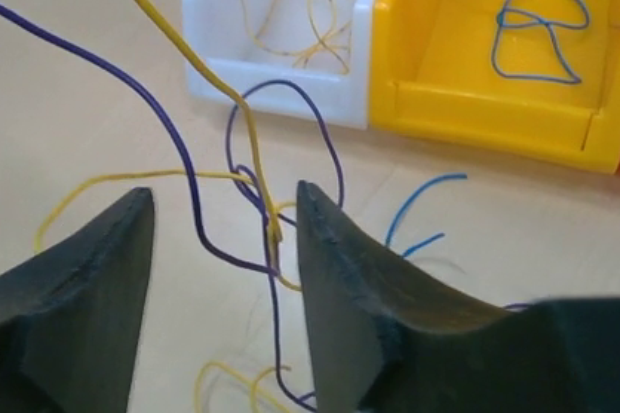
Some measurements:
Operator: Swinging the camera to the left, is the yellow bin at (x=454, y=67) lost from view later or earlier than the middle of the current shot?
Robot: earlier
Operator: Assuming x increases rightward, does the yellow bin at (x=454, y=67) have a larger x-coordinate than the image's centre pixel?
Robot: yes
